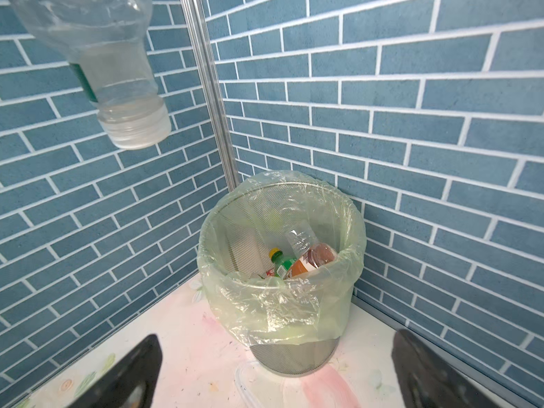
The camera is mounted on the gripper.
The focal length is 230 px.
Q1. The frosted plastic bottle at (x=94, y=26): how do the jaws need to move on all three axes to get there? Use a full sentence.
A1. Getting the fingertips onto the frosted plastic bottle at (x=94, y=26) requires moving 85 millimeters left, 111 millimeters up and 78 millimeters forward.

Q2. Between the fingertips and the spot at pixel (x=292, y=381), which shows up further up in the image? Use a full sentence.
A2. The fingertips are further up in the image.

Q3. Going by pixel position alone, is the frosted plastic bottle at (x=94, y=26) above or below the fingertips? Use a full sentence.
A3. In the image, the frosted plastic bottle at (x=94, y=26) is above the fingertips.

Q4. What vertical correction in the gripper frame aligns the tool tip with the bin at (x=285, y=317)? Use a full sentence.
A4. In gripper coordinates, the vertical correction needed to align with the bin at (x=285, y=317) is 135 millimeters down.

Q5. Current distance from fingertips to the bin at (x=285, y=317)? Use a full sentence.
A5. The gap between the jaw tips and the bin at (x=285, y=317) is about 185 millimeters.

